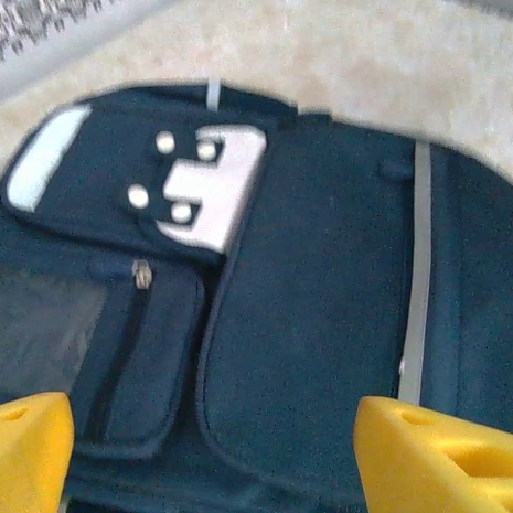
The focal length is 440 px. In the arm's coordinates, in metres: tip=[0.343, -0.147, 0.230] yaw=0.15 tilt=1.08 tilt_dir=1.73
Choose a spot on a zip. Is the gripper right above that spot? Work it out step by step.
Zip: pixel (142, 273)
Where the gripper would land: (217, 502)
Error right in the picture ≈ -0.047 m
Error up in the picture ≈ 0.130 m
Picture right, in the arm's axes = (cos(yaw), sin(yaw)) = (cos(0.15), sin(0.15)) = (0.989, 0.149)
Picture up, in the arm's axes = (-sin(yaw), cos(yaw)) = (-0.149, 0.989)
Move = error right · picture right + error up · picture up = -0.047 · (0.989, 0.149) + 0.130 · (-0.149, 0.989) = (-0.066, 0.122) m
New position = tip + move = (0.343, -0.147) + (-0.066, 0.122) = (0.277, -0.025) m
Distance to move = √((-0.066)² + 0.122²) = 0.139 m
Lined up (within 0.02 m)? 0.139 ≥ 0.02, so no
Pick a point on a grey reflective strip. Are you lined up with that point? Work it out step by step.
Grey reflective strip: pixel (412, 361)
Where the gripper would land: (217, 502)
Error right in the picture ≈ 0.095 m
Error up in the picture ≈ 0.056 m
Picture right, in the arm's axes = (cos(yaw), sin(yaw)) = (cos(0.15), sin(0.15)) = (0.989, 0.149)
Picture up, in the arm's axes = (-sin(yaw), cos(yaw)) = (-0.149, 0.989)
Move = error right · picture right + error up · picture up = 0.095 · (0.989, 0.149) + 0.056 · (-0.149, 0.989) = (0.086, 0.070) m
New position = tip + move = (0.343, -0.147) + (0.086, 0.070) = (0.429, -0.077) m
Distance to move = √(0.086² + 0.070²) = 0.111 m
Lined up (within 0.02 m)? 0.111 ≥ 0.02, so no
